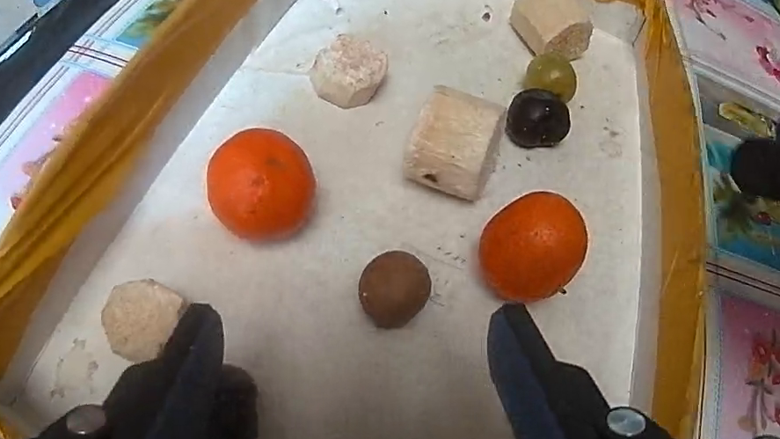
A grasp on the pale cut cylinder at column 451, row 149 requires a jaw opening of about 3 cm.
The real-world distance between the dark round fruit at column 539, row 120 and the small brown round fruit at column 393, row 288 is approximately 10 cm.
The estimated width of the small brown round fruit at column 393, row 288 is 2 cm.
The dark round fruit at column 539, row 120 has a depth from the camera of 20 cm.
